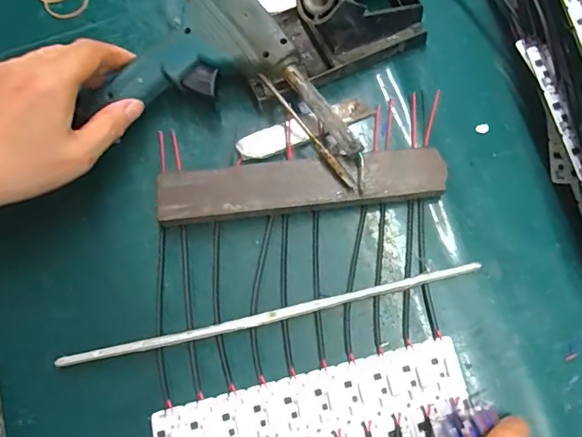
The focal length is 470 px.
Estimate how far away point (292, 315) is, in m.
0.309
